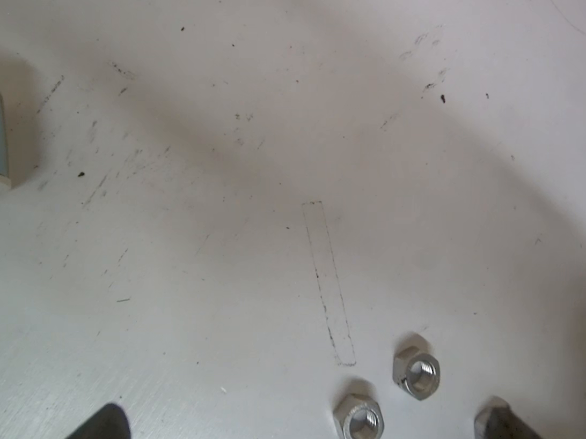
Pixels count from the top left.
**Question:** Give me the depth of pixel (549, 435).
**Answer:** 9.3 inches

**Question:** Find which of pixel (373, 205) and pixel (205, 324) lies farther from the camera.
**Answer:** Pixel (373, 205)

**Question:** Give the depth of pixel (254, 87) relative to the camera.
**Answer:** 8.1 inches

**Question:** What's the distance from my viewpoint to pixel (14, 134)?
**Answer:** 6.8 inches

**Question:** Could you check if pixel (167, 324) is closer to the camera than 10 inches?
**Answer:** Yes

